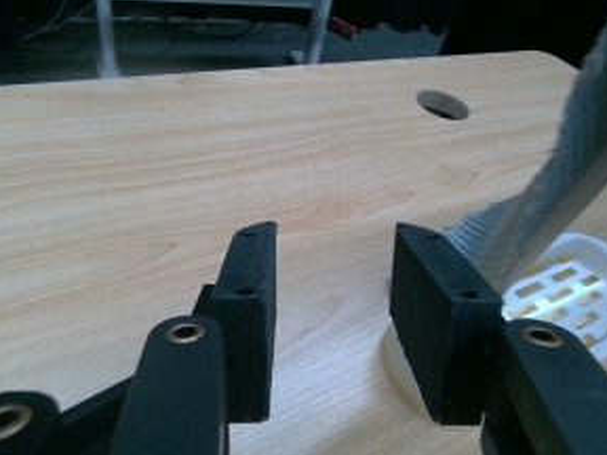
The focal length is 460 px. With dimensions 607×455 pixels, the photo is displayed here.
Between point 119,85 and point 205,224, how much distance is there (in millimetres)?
154

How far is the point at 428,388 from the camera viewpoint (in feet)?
0.269

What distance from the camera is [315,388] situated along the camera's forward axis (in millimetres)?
199

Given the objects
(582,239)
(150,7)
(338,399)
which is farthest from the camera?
(150,7)

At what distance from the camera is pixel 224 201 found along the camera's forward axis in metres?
0.272

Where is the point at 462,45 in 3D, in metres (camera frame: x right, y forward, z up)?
(0.471, 1.376, 0.540)

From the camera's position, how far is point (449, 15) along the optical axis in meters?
2.440

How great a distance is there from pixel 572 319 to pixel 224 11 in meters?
1.940

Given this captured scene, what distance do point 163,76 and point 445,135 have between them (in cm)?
23.0

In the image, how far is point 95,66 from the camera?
150.9cm

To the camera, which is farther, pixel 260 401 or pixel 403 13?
pixel 403 13

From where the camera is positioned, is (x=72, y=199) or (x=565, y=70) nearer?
(x=72, y=199)

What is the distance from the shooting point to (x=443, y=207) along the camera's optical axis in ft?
1.019

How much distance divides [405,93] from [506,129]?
94 mm

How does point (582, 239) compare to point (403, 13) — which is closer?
point (582, 239)

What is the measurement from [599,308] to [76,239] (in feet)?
0.923

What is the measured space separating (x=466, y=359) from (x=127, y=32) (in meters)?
1.925

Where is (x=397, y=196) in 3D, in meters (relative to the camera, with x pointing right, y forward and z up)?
(0.062, 0.308, 0.020)

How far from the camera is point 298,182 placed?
0.977ft

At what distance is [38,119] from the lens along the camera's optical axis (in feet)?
0.953

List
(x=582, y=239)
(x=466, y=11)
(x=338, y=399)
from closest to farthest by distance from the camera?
1. (x=338, y=399)
2. (x=582, y=239)
3. (x=466, y=11)

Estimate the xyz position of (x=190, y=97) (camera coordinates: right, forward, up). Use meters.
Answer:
(-0.085, 0.343, 0.097)

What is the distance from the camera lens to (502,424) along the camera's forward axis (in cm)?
6.9
